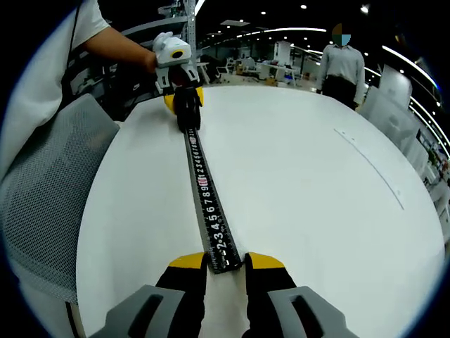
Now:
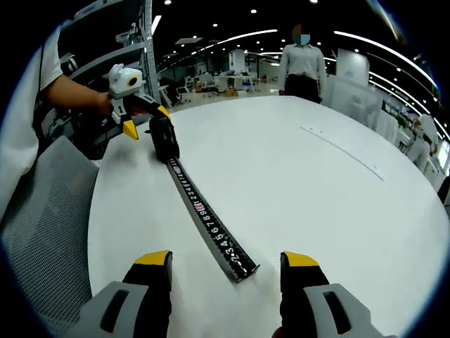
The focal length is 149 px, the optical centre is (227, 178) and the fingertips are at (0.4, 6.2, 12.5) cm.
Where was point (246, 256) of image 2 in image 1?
[233, 247]
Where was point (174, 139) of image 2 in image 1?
[197, 109]
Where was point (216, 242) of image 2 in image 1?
[207, 222]
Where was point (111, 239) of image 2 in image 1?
[111, 198]
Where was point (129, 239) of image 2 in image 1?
[127, 201]
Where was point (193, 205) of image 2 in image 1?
[197, 178]
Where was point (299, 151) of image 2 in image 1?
[325, 152]
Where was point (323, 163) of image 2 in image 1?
[348, 172]
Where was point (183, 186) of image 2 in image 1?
[193, 157]
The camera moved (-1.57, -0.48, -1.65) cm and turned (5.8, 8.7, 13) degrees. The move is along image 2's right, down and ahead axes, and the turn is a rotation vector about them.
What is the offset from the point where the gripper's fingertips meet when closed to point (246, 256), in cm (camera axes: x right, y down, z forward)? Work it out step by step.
Match in image 1: (233, 247)
Lens distortion: small
Corrected for the turn = (233, 247) rotated by (-5.8, -8.7, -13) degrees = (228, 265)
Shift in x = 228 − 246 = -18 px
Pixels from centre = 228 − 227 = 1 px
Depth = (focal length × move right − pixels from centre × move ahead) / shift = (149 × (-1.57) − 1 × (-1.65)) / (-18) = (-233.93 − (-1.65)) / (-18) = -232.28 / (-18) = 12.9 cm
Right of the camera ≈ 1.8 cm
Down from the camera ≈ 7.5 cm
Offset = (right, down, depth) − fingertips = (1.8, 7.5, 12.9) − (0.4, 6.2, 12.5) = (1.4, 1.3, 0.4) cm
Between the fingers? maybe
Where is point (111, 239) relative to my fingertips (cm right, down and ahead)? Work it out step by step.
Match in image 1: (111, 198)
Lens distortion: too large to triangulate
Depth ≈ 15.3 cm
Right of the camera ≈ -16.6 cm
Down from the camera ≈ 8.8 cm
Offset = (right, down, depth) − fingertips = (-16.6, 8.8, 15.3) − (0.4, 6.2, 12.5) = (-17.0, 2.6, 2.8) cm
Between the fingers? no
